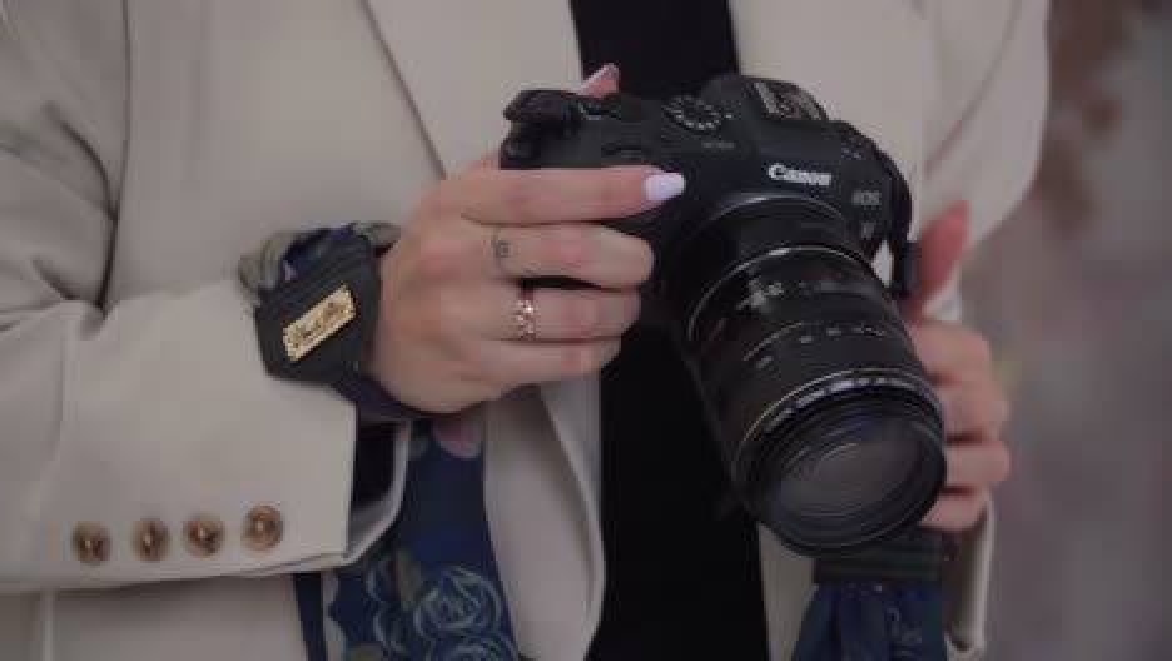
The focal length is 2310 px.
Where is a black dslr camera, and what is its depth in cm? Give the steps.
Position in the image: (772, 296)
Endpoints: (652, 101), (902, 527)
Size in pixels = √((902 − 652)² + (527 − 101)²) = 494 px
Actual size ≈ 15.4 cm
Distance = focal length × actual size / size in pixels = 2310 × 15.4 / 494 = 72.0 cm
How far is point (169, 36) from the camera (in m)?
0.771
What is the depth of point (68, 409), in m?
0.742
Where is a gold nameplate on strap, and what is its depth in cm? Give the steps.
Position in the image: (319, 324)
Endpoints: (286, 351), (351, 296)
Size in pixels = √((351 − 286)² + (351 − 296)²) = 85 px
Actual size ≈ 2.7 cm
Distance = focal length × actual size / size in pixels = 2310 × 2.7 / 85 = 73.4 cm
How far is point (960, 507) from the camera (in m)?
0.838
